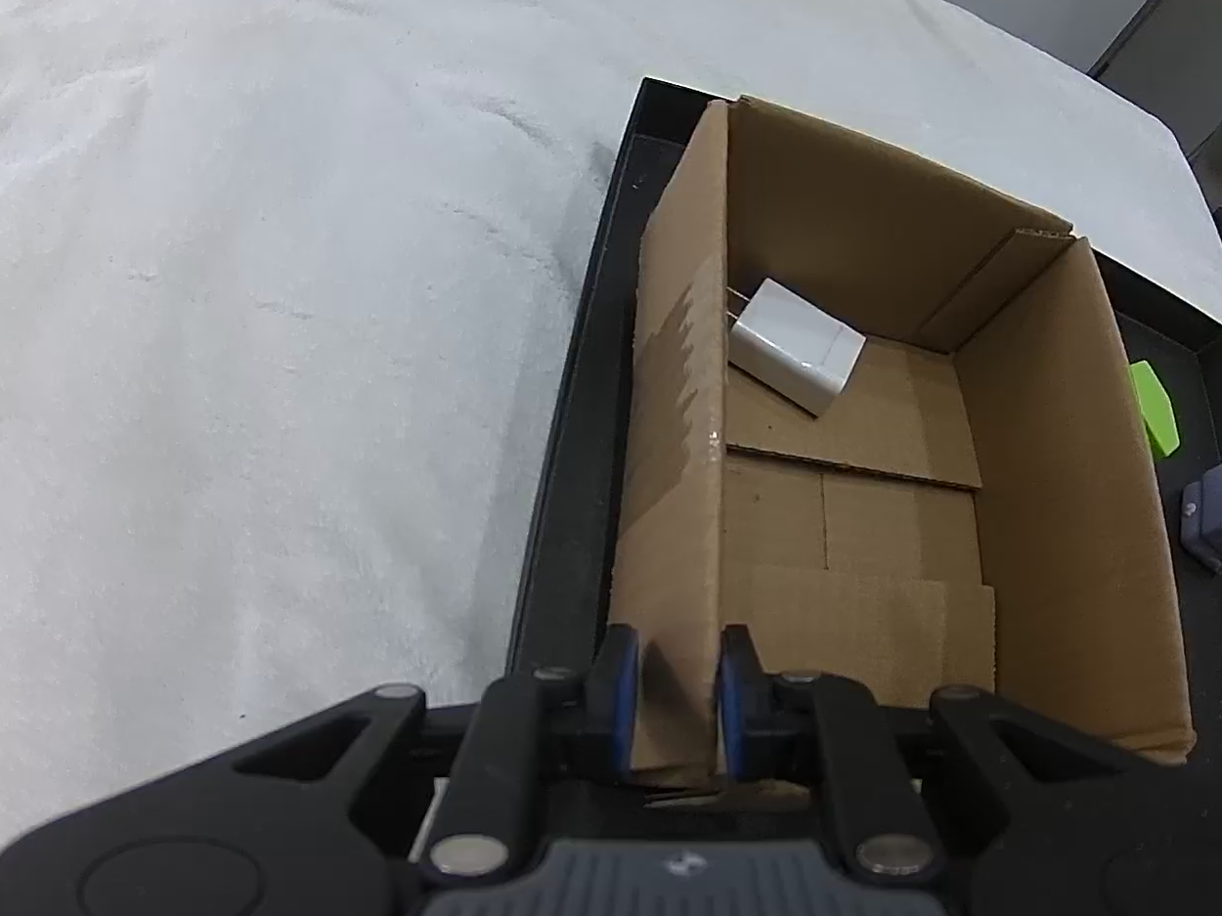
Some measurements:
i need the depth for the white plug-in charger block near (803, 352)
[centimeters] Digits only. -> 26.3
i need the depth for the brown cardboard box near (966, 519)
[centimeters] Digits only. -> 28.2
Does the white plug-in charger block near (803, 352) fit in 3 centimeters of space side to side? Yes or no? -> No
